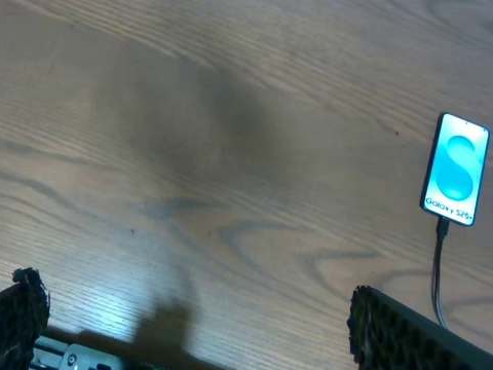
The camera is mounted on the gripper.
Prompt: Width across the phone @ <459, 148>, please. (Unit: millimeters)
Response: 80 millimeters

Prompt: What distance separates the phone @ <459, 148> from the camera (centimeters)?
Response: 47.9 centimeters

